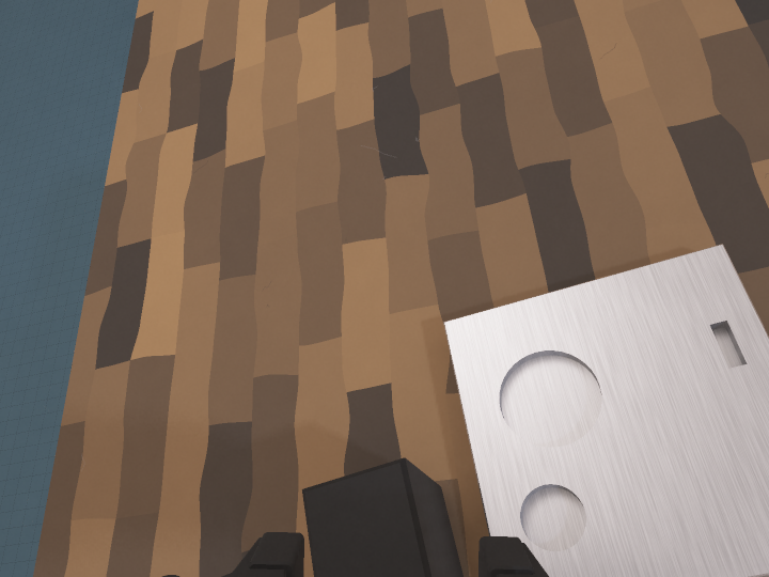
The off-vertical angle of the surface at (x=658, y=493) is 90°.
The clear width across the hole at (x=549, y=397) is 0.03 m.
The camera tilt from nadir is 33°.
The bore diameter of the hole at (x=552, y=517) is 0.02 m.
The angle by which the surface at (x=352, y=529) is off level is 0°.
